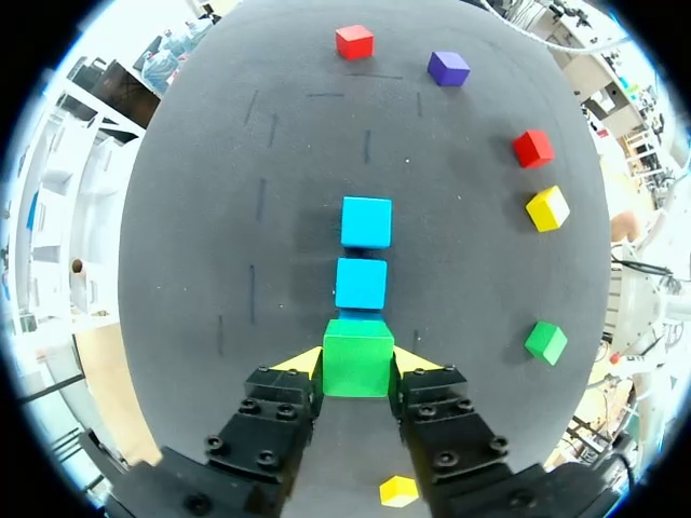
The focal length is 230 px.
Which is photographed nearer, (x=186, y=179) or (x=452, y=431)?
(x=452, y=431)

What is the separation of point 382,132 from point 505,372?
252 millimetres

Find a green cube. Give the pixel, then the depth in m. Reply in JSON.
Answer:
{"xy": [358, 357], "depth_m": 0.091}

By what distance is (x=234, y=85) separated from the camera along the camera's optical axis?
16.8 centimetres

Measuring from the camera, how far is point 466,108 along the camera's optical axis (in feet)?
0.559

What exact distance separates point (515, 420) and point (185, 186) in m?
0.439

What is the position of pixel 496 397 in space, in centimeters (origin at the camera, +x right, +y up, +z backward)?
(14.2, -13.6, -16.8)

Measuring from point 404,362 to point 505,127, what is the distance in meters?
0.248

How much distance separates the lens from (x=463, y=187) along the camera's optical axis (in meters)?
0.169

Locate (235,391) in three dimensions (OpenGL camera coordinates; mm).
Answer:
(-111, -118, -165)

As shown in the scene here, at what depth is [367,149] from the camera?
16.9cm

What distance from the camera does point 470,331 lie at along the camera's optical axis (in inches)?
6.63

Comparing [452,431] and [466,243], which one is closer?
[452,431]

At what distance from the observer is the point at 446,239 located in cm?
16.9

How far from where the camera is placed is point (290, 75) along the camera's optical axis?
169mm

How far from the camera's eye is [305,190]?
16.8 centimetres

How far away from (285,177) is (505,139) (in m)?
0.219

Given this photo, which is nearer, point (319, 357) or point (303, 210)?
point (319, 357)
